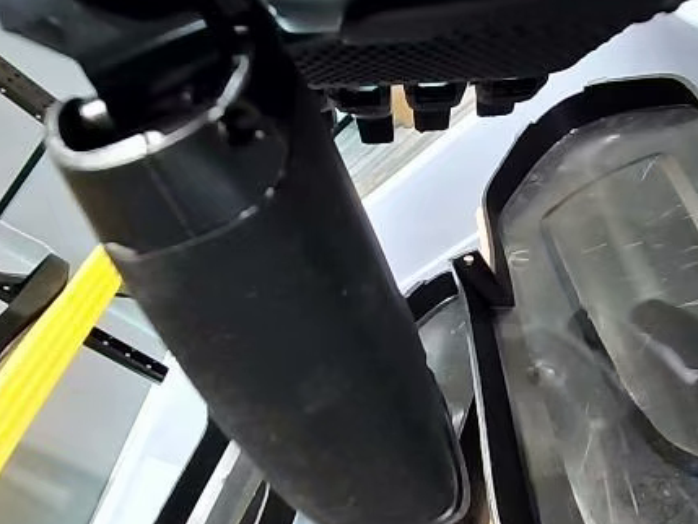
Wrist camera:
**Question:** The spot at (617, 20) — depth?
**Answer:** 58 mm

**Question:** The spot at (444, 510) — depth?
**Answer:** 102 mm

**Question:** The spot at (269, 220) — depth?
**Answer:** 68 mm

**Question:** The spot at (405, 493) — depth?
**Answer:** 97 mm

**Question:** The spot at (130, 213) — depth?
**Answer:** 65 mm

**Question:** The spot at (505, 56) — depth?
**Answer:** 66 mm

